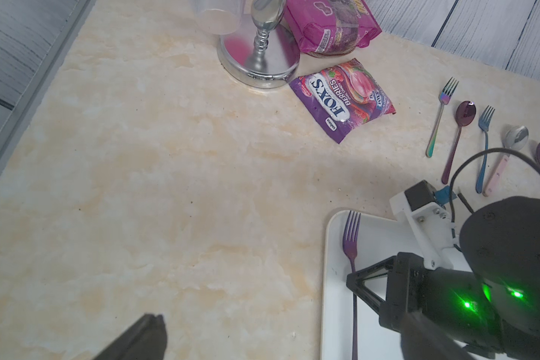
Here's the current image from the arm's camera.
Input: The purple fork at (350, 240) is on the left or the right of the end effector? Tell me briefly.
Output: Right!
Input: The white tray at (327, 290) is on the left or the right of the end effector? Tell me briefly.
Output: Right!
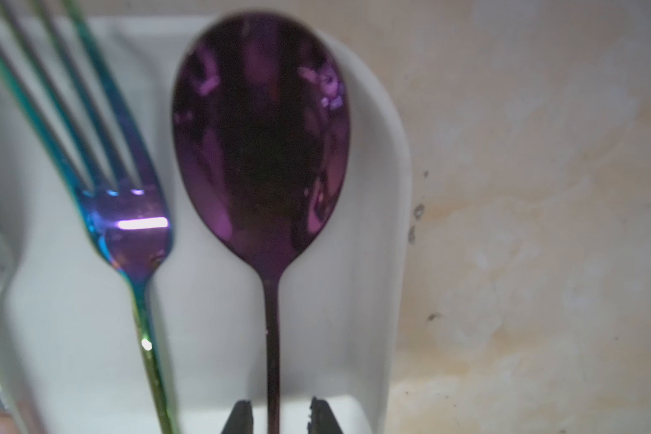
Input: The iridescent rainbow fork at (126, 223) is on the left or the right of the end effector? Tell me briefly.
Output: Left!
